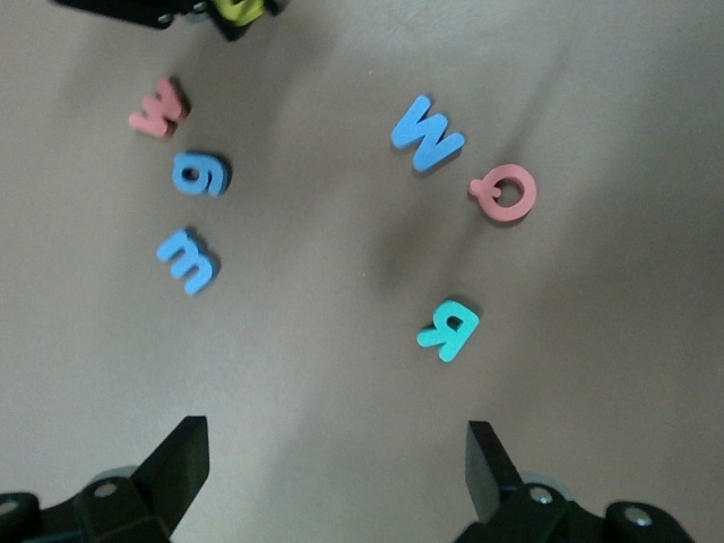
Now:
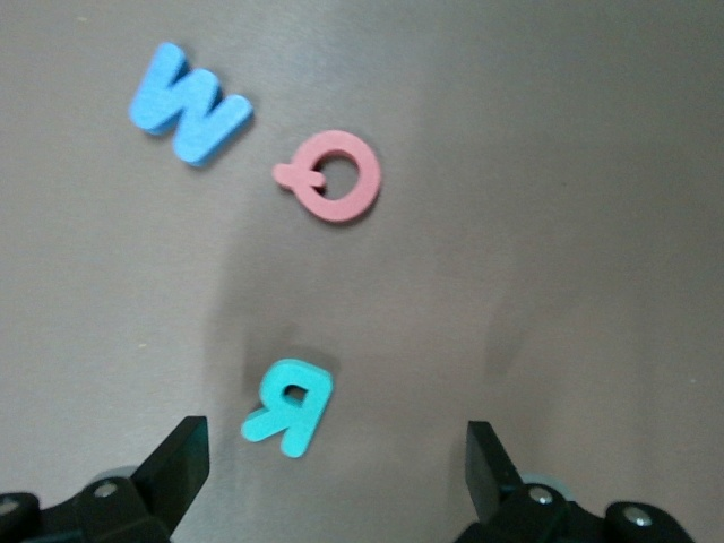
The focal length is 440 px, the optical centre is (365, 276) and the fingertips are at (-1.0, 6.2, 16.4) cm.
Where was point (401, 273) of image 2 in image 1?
[533, 260]
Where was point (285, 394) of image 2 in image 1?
[448, 321]
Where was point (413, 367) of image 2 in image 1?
[529, 322]
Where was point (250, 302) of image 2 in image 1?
[433, 261]
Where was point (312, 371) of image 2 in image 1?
[467, 311]
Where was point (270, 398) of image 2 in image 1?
[438, 322]
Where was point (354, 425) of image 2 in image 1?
[485, 351]
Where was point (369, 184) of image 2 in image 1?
[527, 202]
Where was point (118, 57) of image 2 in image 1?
[389, 99]
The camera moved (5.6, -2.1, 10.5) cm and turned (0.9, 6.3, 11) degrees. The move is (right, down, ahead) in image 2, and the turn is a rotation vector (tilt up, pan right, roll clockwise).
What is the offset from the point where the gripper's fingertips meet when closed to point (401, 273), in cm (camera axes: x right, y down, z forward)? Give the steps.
Match in image 1: (533, 260)
Lens distortion: small
With the camera's turn undone = (533, 260) rotated by (-0.9, -6.3, -11) degrees = (475, 241)
Shift in x = 475 - 401 = 74 px
Pixels from centre = 475 - 365 = 110 px
Depth = (focal length × move right - pixels from centre × move ahead) / shift = (440 × 5.6 - 110 × 10.5) / 74 = (2464 - 1155) / 74 = 1309 / 74 = 17.7 cm
Right of the camera = (x - centre x) × depth / focal length = (401 - 365) × 17.7 / 440 = 1.4 cm
Down from the camera = (y - centre y) × depth / focal length = (273 - 276) × 17.7 / 440 = -0.1 cm
Offset = (right, down, depth) - fingertips = (1.4, -0.1, 17.7) - (-1.0, 6.2, 16.4) = (2.4, -6.3, 1.3) cm
Between the fingers? no
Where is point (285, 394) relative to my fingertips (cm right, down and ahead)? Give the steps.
Match in image 1: (448, 321)
Lens distortion: small
With the camera's turn undone = (448, 321) rotated by (-0.9, -6.3, -11) degrees = (407, 315)
Shift in x = 407 - 285 = 122 px
Pixels from centre = 407 - 365 = 42 px
Depth = (focal length × move right - pixels from centre × move ahead) / shift = (440 × 5.6 - 42 × 10.5) / 122 = (2464 - 441) / 122 = 2023 / 122 = 16.6 cm
Right of the camera = (x - centre x) × depth / focal length = (285 - 365) × 16.6 / 440 = -3.0 cm
Down from the camera = (y - centre y) × depth / focal length = (394 - 276) × 16.6 / 440 = 4.5 cm
Offset = (right, down, depth) - fingertips = (-3.0, 4.5, 16.6) - (-1.0, 6.2, 16.4) = (-2.0, -1.7, 0.2) cm
Between the fingers? maybe
